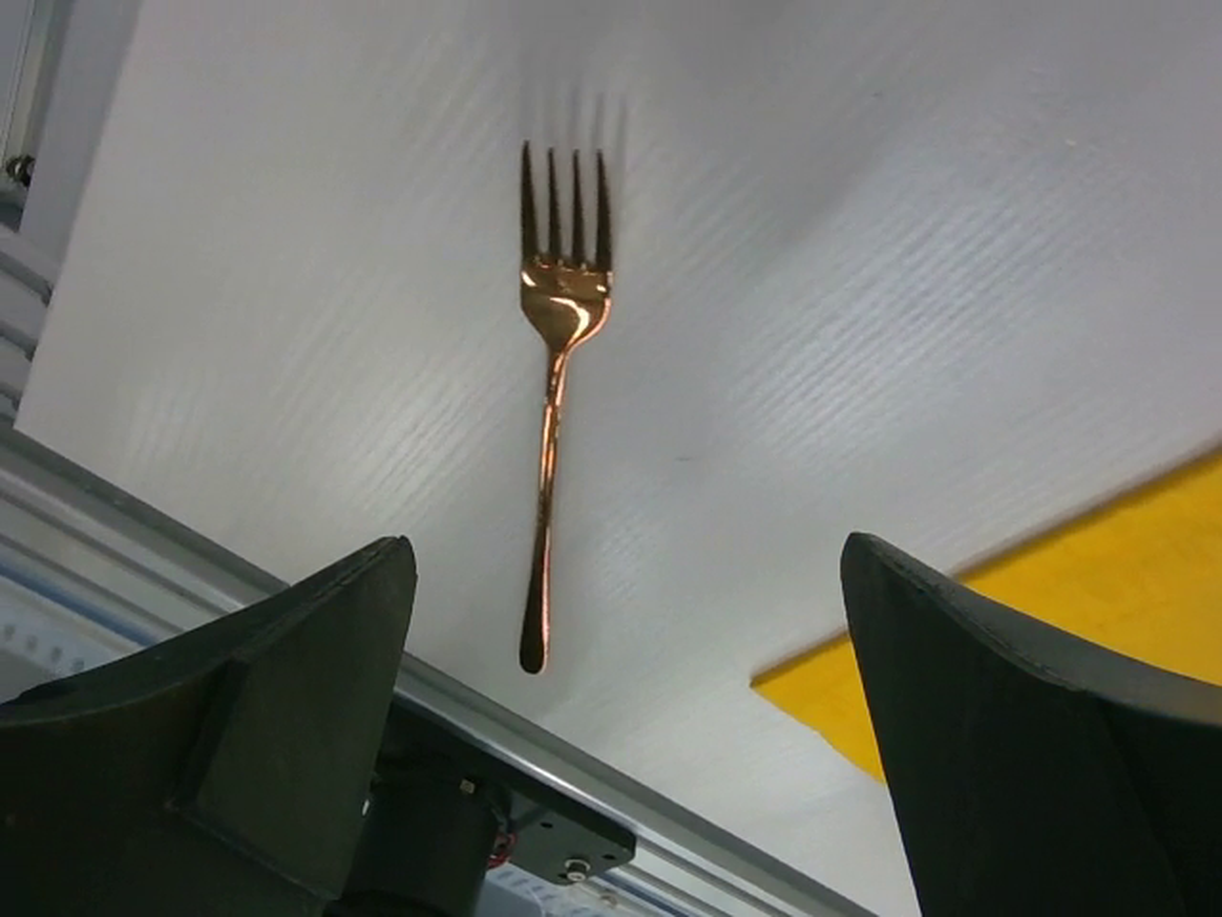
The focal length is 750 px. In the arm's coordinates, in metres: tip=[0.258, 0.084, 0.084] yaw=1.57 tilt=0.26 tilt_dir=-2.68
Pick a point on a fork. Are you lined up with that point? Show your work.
Fork: pixel (566, 287)
Spot straight below the gripper: (659, 375)
Gap right in the image ≈ -0.025 m
Gap up in the image ≈ 0.026 m
Image right, in the arm's axes = (cos(yaw), sin(yaw)) = (cos(1.57), sin(1.57)) = (0.001, 1.000)
Image up, in the arm's axes = (-sin(yaw), cos(yaw)) = (-1.000, 0.001)
Move = gap right × image right + gap up × image up = -0.025 × (0.001, 1.000) + 0.026 × (-1.000, 0.001) = (-0.026, -0.025) m
New position = tip + move = (0.258, 0.084) + (-0.026, -0.025) = (0.232, 0.059) m
Distance to move = √((-0.026)² + (-0.025)²) = 0.036 m
Lined up (within 0.02 m)? 0.036 ≥ 0.02, so no
